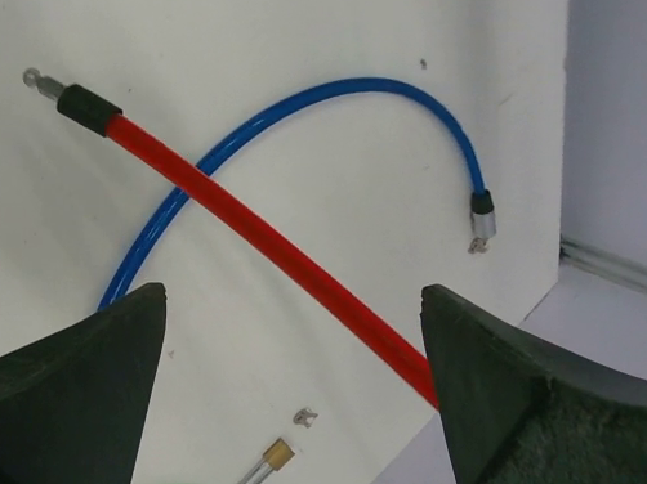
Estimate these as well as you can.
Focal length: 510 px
- distance from camera to pixel (266, 178): 0.393 m
- camera depth of pixel (175, 451): 0.439 m
- front-most of pixel (32, 265), pixel (567, 303): Pixel (32, 265)
- deeper object, pixel (614, 290) vs pixel (186, 460): Pixel (614, 290)
- pixel (266, 178)–pixel (59, 353) distance: 0.312 m
- range pixel (32, 265) to pixel (614, 290): 0.843 m
